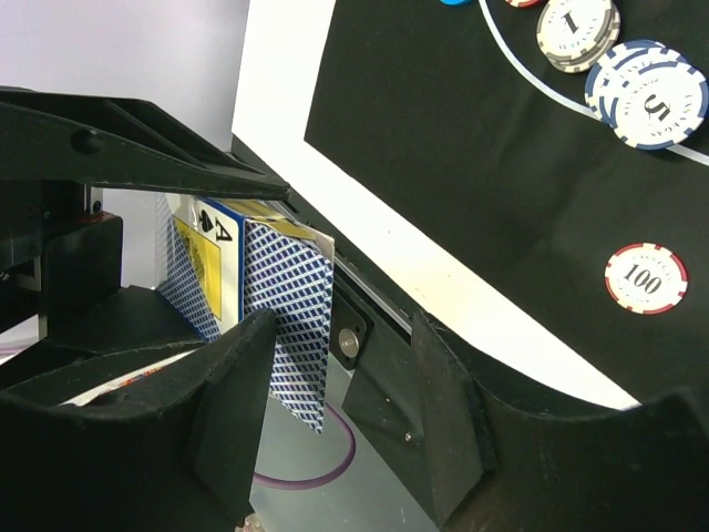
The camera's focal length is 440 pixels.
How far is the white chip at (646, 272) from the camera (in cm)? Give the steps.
Physical size: about 4.0 cm
Opposite edges: (646, 243), (646, 314)
Size in the image = 314 - 243 = 71 px
Depth = focal length * physical size / size in the image = 440 * 4.0 / 71 = 24.8 cm
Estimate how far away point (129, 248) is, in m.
0.662
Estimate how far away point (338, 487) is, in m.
0.515
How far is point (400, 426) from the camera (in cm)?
41.5
